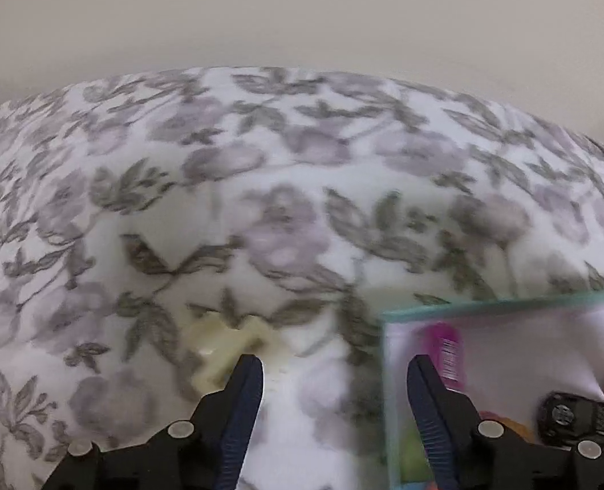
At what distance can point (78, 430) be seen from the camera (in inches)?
6.56

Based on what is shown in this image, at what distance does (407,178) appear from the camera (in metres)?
0.253

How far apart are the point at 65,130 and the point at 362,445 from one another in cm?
41.7

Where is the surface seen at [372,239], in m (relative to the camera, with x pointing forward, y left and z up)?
(0.228, -0.046, 0.004)

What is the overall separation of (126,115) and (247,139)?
0.495 feet

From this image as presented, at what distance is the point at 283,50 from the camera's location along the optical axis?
331mm

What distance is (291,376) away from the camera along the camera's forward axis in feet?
0.607

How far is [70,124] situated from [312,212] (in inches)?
12.27

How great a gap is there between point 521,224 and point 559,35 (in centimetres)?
22.2

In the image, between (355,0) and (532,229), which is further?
(355,0)

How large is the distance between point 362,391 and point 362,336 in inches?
1.27

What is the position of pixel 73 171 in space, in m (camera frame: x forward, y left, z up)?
(0.281, 0.221, 0.075)

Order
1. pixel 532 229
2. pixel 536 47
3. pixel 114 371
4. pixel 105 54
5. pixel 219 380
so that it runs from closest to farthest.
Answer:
1. pixel 219 380
2. pixel 114 371
3. pixel 532 229
4. pixel 536 47
5. pixel 105 54

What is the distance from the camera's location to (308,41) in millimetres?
318

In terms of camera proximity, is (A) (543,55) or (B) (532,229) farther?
(A) (543,55)

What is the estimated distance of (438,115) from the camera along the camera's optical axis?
0.292 metres

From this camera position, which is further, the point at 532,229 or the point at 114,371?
the point at 532,229

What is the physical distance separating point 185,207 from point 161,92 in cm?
17.2

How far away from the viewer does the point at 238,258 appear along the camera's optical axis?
0.734 ft

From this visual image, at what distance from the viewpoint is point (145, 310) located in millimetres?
208

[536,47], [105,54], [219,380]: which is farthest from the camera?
[105,54]

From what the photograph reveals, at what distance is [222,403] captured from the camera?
3.42 inches

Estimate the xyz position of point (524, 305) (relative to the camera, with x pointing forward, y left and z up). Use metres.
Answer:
(0.175, -0.131, -0.034)
